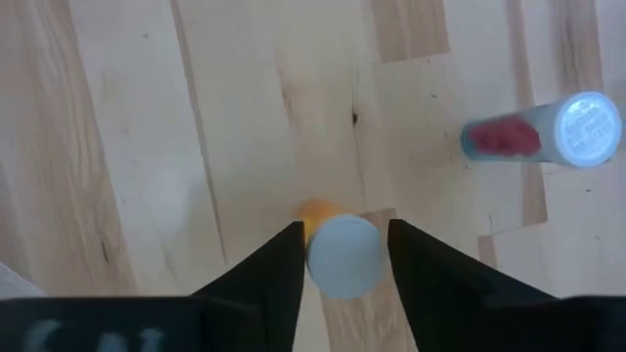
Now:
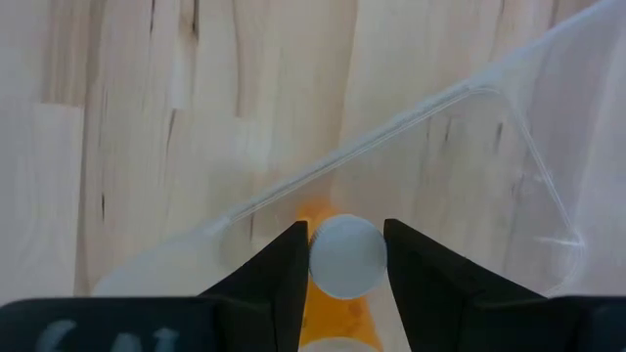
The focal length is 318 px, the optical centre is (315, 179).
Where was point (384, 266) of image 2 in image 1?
on the gripper
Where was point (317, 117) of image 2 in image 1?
out of view
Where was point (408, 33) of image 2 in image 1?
out of view
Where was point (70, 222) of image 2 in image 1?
out of view
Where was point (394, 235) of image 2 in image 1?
on the gripper
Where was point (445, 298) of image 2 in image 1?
on the gripper
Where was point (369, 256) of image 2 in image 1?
moved
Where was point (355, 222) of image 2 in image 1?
moved
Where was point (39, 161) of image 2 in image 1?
out of view
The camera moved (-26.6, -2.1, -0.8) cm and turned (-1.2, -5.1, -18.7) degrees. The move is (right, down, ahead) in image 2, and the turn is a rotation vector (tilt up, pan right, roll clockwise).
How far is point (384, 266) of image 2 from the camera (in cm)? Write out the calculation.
Same point in image 1: it moves with the camera, so can't triangulate
Depth ≈ 9.4 cm
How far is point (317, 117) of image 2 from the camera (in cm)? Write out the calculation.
Same point in image 1: out of view, so can't triangulate
Depth ≈ 15.8 cm
